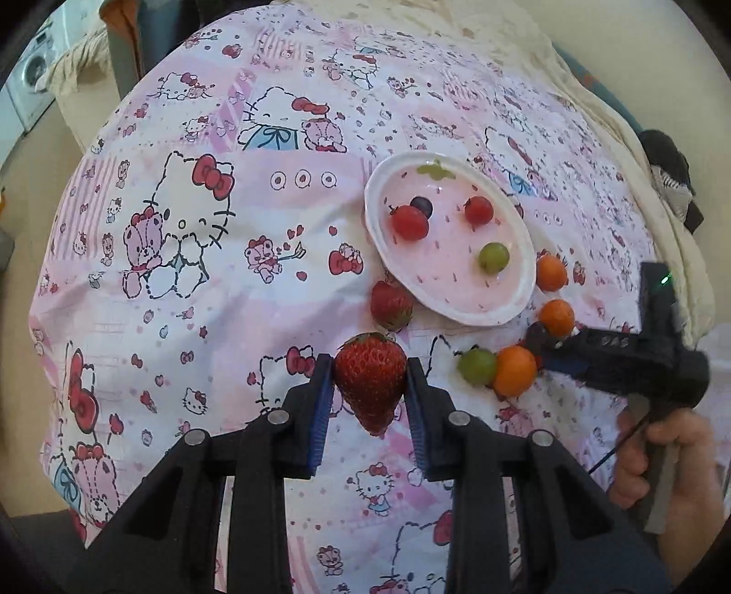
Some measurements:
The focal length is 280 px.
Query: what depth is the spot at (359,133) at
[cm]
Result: Estimated at 27.8cm.
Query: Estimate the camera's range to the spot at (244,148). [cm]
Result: 21.6cm from the camera.
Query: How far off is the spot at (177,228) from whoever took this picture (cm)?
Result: Estimated at 18.7cm.
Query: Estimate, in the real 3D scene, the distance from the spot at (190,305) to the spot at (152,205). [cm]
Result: Somewhere around 10.2cm.
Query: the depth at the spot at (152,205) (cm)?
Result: The camera is 17.6cm from the spot at (152,205).
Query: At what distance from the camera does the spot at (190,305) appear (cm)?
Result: 16.4cm from the camera.
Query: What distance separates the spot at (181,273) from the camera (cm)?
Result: I'd say 18.2cm.
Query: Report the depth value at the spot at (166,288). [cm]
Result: The spot at (166,288) sits about 16.9cm away.
